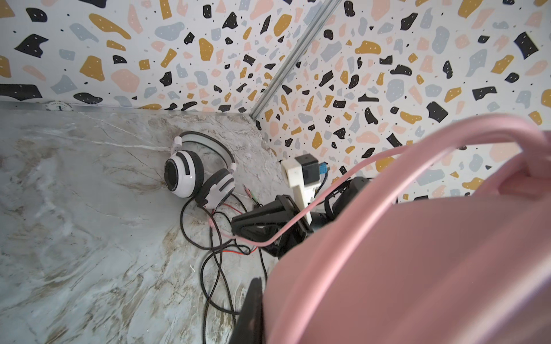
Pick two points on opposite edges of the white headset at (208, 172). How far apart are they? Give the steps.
Actual span ≈ 14.6 cm
Endpoints: (171, 156), (234, 184)
Span in pixels = √((234 − 171)² + (184 − 156)²) = 69 px
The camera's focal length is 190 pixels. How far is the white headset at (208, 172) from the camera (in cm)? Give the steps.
Distance from the camera = focal length × actual span / span in pixels = 190 × 14.6 / 69 = 40.2 cm
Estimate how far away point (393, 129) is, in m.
0.625
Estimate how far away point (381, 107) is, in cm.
62.8
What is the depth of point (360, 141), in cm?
68.3
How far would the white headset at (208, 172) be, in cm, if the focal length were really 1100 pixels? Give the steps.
Distance from the camera = focal length × actual span / span in pixels = 1100 × 14.6 / 69 = 232.8 cm
